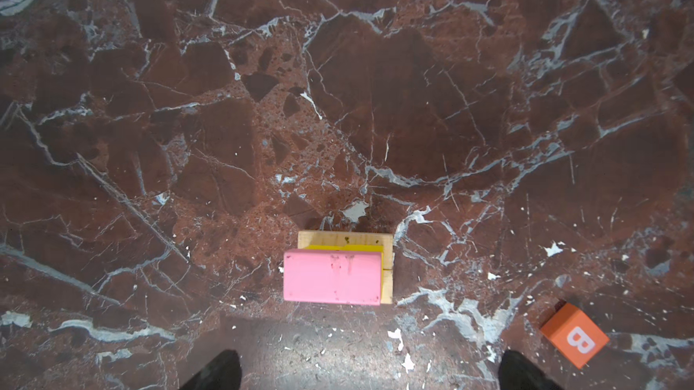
Q: Moving a pointer leftward across the image, is the pink brick at (x=331, y=276) reached after the orange-red cube at (x=575, y=336)?
A: yes
Q: Poking the orange-red cube at (x=575, y=336) so it moves toward the image's vertical centre line: left or right side?
A: right
Q: With y measured downward from the top of the image, whose center has the higher y number, the pink brick at (x=331, y=276) or the orange-red cube at (x=575, y=336)?
A: the orange-red cube
Q: Which of the orange-red cube at (x=575, y=336) or the pink brick at (x=331, y=276) would a wiper moving downward from the image's top border reach sooner?
A: the pink brick
